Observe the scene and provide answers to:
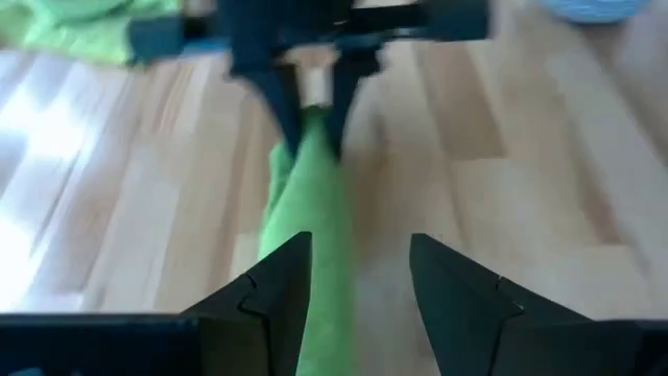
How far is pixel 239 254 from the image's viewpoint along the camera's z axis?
179 millimetres

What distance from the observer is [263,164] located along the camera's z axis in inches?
8.10

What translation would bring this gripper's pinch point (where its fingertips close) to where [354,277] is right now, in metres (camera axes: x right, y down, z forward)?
(-0.001, 0.024, 0.057)

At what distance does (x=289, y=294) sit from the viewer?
0.237 ft

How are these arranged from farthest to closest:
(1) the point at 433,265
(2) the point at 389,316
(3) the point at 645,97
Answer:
(3) the point at 645,97
(2) the point at 389,316
(1) the point at 433,265

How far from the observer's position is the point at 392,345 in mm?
151

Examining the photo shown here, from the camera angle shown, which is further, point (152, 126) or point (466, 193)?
point (152, 126)

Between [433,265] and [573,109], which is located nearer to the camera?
[433,265]

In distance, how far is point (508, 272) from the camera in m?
0.161

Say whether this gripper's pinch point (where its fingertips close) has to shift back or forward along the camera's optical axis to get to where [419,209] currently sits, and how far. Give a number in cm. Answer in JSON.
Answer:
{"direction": "forward", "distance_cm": 7.2}

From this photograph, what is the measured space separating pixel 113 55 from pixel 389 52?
0.224 meters

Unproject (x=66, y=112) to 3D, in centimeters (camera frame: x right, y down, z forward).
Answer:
(-20.0, -5.8, 24.7)

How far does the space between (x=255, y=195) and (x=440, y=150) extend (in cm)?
11.2

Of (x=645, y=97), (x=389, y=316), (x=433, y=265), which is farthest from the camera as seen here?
(x=645, y=97)

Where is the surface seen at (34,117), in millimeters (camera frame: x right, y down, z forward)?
(-223, -54, 247)

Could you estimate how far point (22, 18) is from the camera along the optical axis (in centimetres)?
31.4

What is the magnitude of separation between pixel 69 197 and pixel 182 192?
0.244 feet

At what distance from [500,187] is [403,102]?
80 millimetres

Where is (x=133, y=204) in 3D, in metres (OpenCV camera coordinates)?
(-0.122, 0.008, 0.202)

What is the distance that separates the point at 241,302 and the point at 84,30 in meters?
0.350

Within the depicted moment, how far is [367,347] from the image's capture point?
0.498 feet

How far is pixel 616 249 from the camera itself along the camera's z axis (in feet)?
0.529

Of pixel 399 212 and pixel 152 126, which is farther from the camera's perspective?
pixel 152 126

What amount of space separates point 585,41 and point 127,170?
31.6 centimetres

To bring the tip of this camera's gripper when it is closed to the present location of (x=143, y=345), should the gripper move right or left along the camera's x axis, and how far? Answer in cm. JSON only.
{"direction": "left", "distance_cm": 3.0}

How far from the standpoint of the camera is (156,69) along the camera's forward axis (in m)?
0.260

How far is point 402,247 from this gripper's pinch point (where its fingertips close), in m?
0.068
